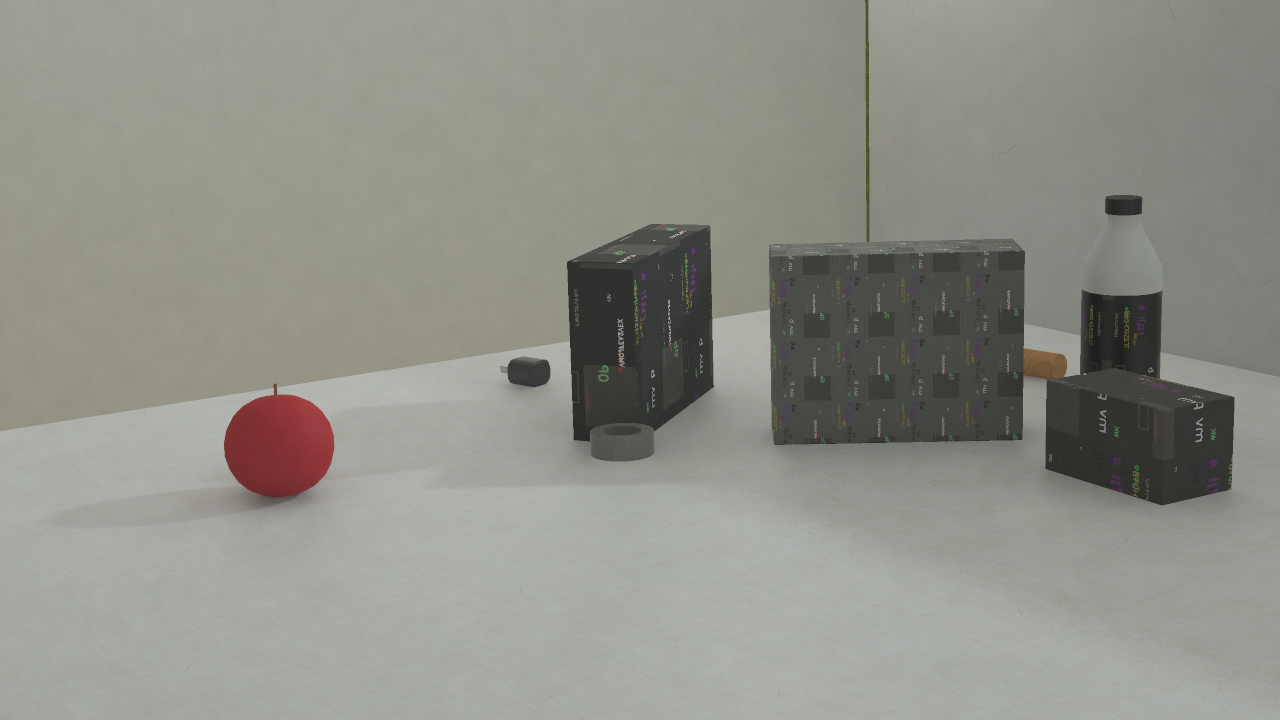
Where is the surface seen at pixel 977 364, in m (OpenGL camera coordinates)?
(0.275, -0.004, -1.606)

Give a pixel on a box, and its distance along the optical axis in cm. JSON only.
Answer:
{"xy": [640, 327], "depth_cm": 163.5}

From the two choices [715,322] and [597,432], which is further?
[715,322]

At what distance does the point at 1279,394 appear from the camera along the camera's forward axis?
1747 mm

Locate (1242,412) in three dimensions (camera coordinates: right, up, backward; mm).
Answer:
(516, -45, -1688)

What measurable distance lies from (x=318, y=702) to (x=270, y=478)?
404 mm

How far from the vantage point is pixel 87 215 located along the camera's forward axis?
3861 millimetres

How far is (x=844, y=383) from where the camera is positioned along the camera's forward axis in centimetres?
161.4

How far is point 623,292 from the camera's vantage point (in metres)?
1.617

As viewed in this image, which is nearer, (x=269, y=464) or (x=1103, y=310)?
(x=269, y=464)

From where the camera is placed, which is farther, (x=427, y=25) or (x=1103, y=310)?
(x=427, y=25)

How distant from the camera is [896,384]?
5.289 ft

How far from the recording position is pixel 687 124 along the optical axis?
15.633ft

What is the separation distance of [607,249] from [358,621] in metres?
0.537

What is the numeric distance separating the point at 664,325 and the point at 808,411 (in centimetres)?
15.6

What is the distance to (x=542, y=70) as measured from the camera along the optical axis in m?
4.478

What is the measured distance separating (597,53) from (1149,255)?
3054mm

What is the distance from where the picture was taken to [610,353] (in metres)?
1.633
